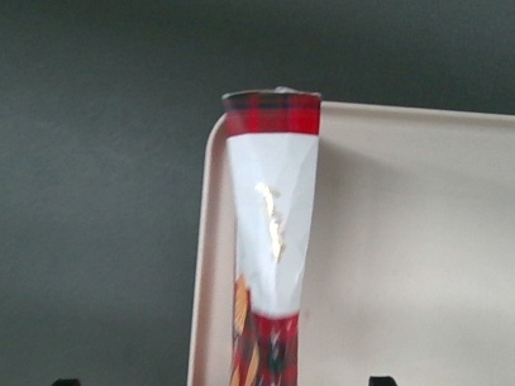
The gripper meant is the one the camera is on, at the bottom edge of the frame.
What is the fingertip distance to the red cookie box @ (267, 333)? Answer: 0.039 meters
